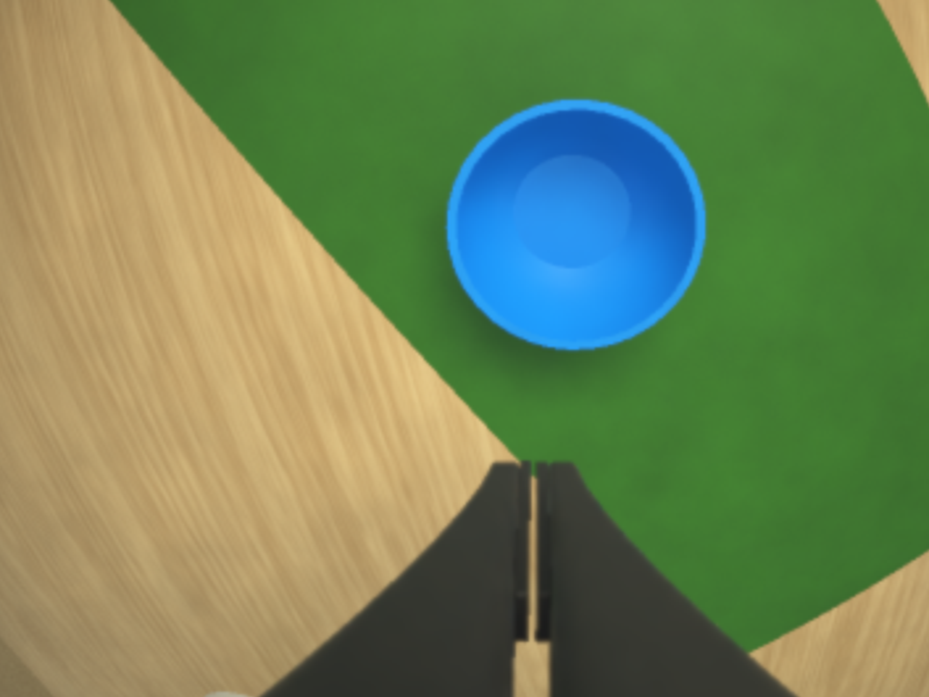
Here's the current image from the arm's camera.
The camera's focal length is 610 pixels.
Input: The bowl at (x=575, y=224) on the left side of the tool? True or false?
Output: false
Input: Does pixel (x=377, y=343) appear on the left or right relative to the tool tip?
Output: left
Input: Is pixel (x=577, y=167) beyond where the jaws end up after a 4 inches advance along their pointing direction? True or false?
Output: true
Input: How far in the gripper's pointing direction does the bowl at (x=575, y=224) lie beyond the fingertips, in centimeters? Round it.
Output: about 15 centimeters
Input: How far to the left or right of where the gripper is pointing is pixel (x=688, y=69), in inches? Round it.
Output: 2 inches to the right
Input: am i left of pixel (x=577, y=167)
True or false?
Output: true
